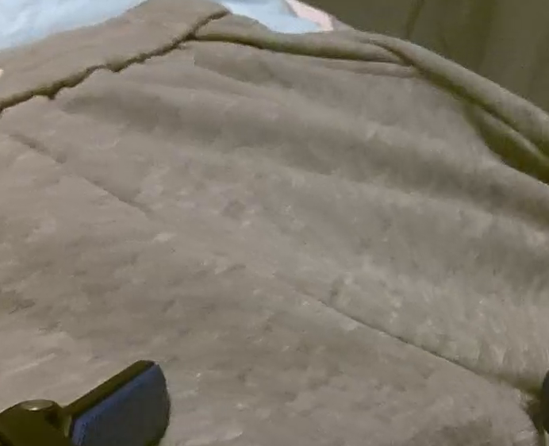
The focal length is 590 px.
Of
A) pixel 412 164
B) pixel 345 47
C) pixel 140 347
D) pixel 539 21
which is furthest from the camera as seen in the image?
pixel 539 21

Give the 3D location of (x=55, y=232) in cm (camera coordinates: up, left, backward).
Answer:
(-0.3, 6.3, -16.3)

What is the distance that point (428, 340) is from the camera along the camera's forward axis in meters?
0.162

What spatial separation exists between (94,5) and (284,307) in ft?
0.859

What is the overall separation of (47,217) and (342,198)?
0.332ft

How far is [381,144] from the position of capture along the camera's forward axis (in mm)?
240

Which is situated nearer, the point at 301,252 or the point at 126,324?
the point at 126,324

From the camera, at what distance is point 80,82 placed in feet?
0.820

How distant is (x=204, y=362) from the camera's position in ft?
0.466

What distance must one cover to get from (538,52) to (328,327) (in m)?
0.967

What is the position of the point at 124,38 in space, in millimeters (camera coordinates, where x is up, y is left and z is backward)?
(93, 78, -286)

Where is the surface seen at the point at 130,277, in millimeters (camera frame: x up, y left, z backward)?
(-14, 39, -156)

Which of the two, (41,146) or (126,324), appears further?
(41,146)

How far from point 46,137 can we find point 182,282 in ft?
0.304

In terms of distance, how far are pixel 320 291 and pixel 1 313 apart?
8.9 cm

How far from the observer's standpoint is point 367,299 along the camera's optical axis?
169 millimetres

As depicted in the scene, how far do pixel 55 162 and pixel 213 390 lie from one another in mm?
99

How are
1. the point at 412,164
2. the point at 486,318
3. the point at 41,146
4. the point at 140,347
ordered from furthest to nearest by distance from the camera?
the point at 412,164
the point at 41,146
the point at 486,318
the point at 140,347

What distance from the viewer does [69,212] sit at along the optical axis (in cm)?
17.0

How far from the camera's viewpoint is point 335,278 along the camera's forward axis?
0.174 m

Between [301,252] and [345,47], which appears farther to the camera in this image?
[345,47]

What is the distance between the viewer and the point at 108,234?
0.165m

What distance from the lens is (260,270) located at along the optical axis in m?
0.168
